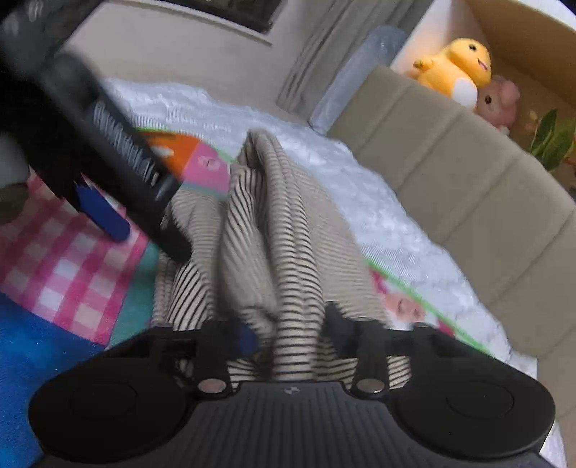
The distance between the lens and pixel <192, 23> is 37.6 inches.
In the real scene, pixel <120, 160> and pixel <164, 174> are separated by 1.0 inches, point to point.
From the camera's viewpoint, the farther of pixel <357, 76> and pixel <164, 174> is pixel <357, 76>.
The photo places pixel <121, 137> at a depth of 3.3 inches.
